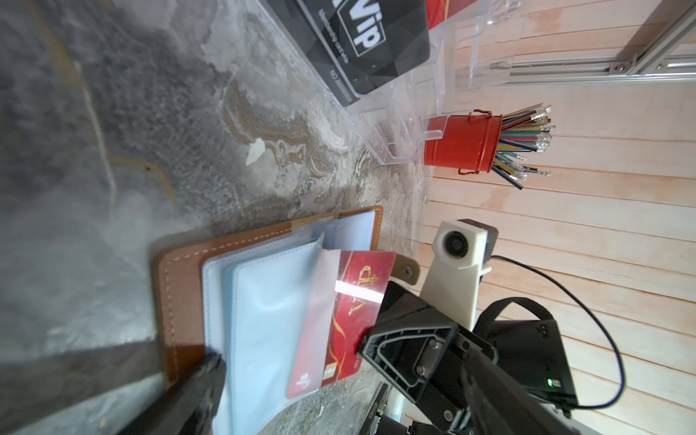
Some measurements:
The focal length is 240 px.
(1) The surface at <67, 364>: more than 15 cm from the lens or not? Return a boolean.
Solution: false
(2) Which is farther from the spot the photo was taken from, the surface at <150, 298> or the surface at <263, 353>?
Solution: the surface at <263, 353>
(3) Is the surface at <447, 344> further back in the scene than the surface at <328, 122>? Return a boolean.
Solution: true
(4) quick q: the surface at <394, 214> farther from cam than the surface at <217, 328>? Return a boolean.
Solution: true
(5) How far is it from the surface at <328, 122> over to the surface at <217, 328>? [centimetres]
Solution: 11.6 cm
